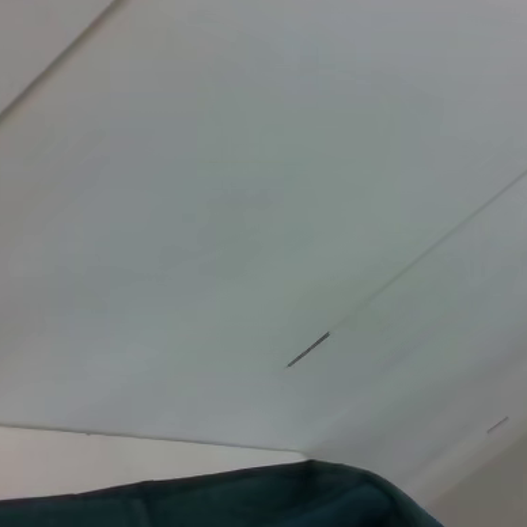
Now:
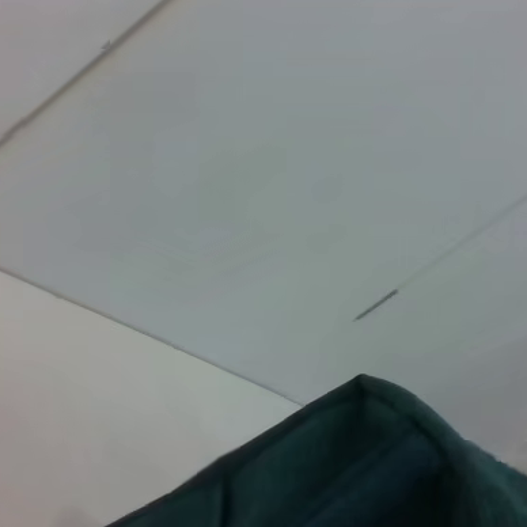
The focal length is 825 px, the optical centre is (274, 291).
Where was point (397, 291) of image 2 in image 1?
[327, 335]
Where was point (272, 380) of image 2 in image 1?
[205, 434]
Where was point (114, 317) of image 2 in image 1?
[6, 422]
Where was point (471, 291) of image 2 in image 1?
[410, 319]
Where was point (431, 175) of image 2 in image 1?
[343, 233]
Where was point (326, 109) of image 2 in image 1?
[206, 199]
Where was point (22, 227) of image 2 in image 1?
out of view
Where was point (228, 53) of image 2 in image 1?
[73, 172]
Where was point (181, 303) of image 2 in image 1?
[82, 395]
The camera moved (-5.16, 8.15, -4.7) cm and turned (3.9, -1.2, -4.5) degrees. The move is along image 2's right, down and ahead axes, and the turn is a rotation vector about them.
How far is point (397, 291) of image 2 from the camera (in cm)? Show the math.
Same point in image 1: (327, 335)
Lens distortion: small
Without the rotation = (327, 335) rotated by (-3.9, 1.2, 4.5) degrees = (339, 396)
Disparity in y = 396 - 291 = 105 px
Pixels from centre = 396 - 291 = 105 px
Depth = (focal length * move down - pixels from centre * move ahead) / disparity = (825 * 8.15 - 105 * (-4.7)) / 105 = (6723.75 - (-493.5)) / 105 = 7217.25 / 105 = 68.7 cm
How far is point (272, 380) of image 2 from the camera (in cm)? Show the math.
Same point in image 1: (205, 434)
Lens distortion: small
Without the rotation = (205, 434) rotated by (-3.9, 1.2, 4.5) degrees = (208, 487)
Disparity in y = 487 - 380 = 107 px
Pixels from centre = 487 - 291 = 196 px
Depth = (focal length * move down - pixels from centre * move ahead) / disparity = (825 * 8.15 - 196 * (-4.7)) / 107 = (6723.75 - (-921.2)) / 107 = 7644.95 / 107 = 71.4 cm
